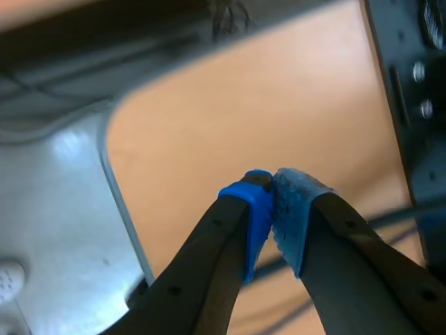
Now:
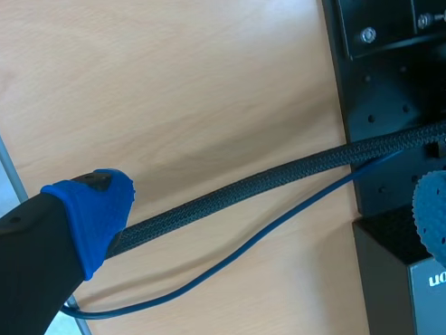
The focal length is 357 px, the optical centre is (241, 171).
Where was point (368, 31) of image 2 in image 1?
[426, 107]
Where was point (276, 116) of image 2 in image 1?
[347, 178]
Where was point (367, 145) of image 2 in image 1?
[432, 204]
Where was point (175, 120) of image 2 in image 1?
hidden
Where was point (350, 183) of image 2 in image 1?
[416, 235]
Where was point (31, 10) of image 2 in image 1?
[151, 106]
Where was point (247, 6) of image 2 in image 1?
[320, 90]
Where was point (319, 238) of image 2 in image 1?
hidden
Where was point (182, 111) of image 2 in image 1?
hidden
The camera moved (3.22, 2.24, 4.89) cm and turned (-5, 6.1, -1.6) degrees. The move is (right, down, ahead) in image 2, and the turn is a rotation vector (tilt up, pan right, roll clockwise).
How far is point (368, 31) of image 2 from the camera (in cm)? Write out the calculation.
In image 1: (426, 107)
Lens distortion: small
Without the rotation = (426, 107) rotated by (5, -6.1, 1.6) degrees = (385, 83)
Shift in y = 83 - 31 = 52 px
Pixels from centre = 83 - 171 = -88 px
Depth = (focal length × move down - pixels from centre × move ahead) / shift = (357 × 2.24 - (-88) × 4.89) / 52 = (799.68 - (-430.32)) / 52 = 1230 / 52 = 23.7 cm
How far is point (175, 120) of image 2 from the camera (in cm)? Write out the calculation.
In image 1: hidden, so can't triangulate
Depth ≈ 25.2 cm
